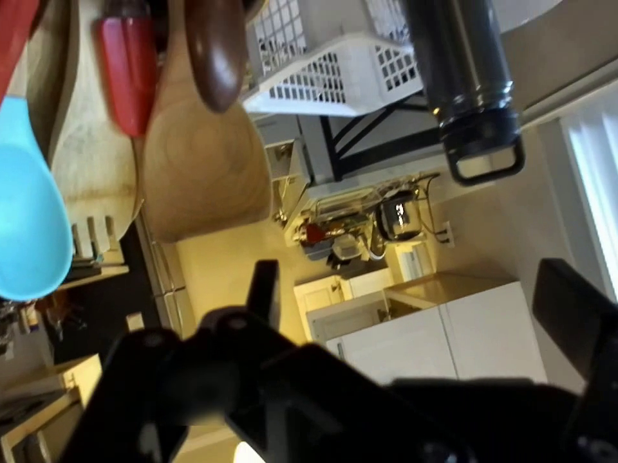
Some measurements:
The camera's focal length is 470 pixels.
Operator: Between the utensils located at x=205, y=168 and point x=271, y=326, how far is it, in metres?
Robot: 0.223 m.
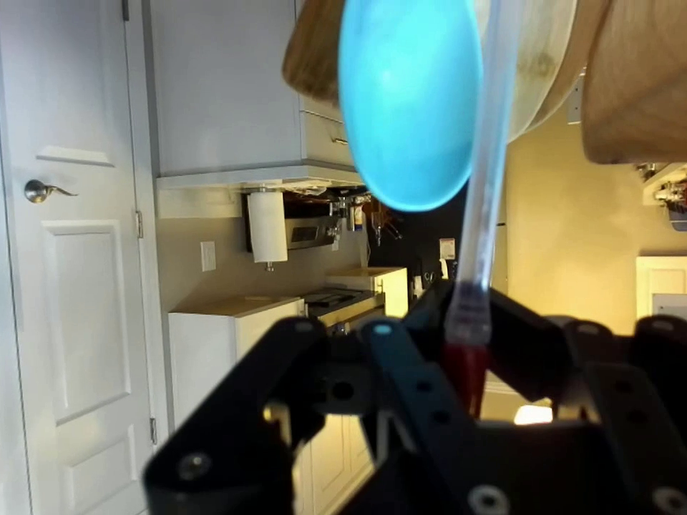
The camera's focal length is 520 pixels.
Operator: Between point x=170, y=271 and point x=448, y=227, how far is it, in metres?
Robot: 2.005 m.
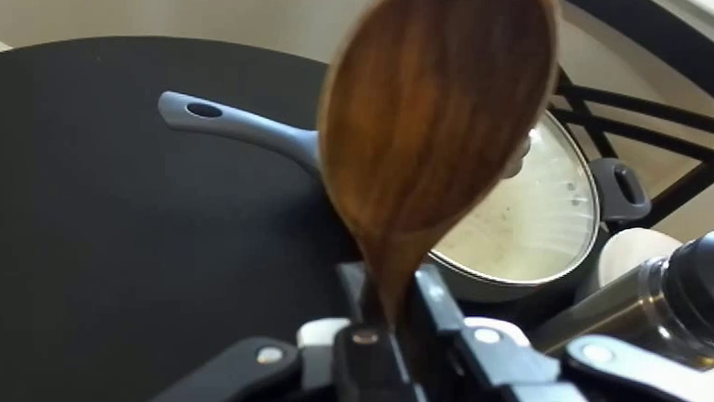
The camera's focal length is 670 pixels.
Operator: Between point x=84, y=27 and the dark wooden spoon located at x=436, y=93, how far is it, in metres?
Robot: 1.334 m.
